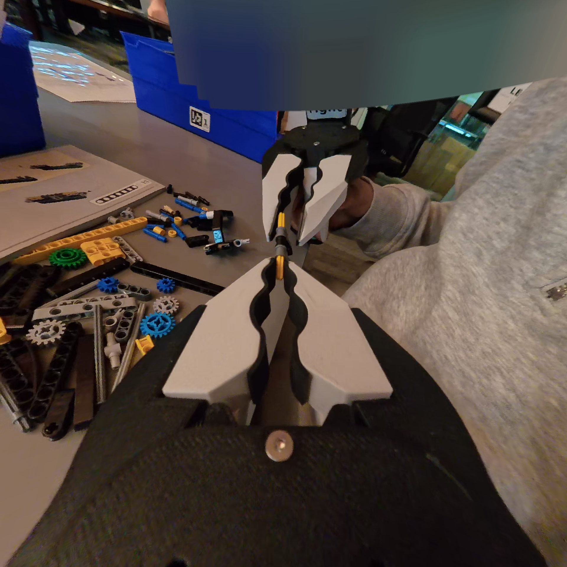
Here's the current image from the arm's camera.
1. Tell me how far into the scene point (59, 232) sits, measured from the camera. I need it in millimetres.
190 mm.
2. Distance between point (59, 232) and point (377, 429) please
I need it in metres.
Close to 0.253 m.
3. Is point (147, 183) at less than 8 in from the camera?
No.
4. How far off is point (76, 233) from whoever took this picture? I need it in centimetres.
Looks like 20.6 cm.
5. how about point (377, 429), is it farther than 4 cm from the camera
Yes.
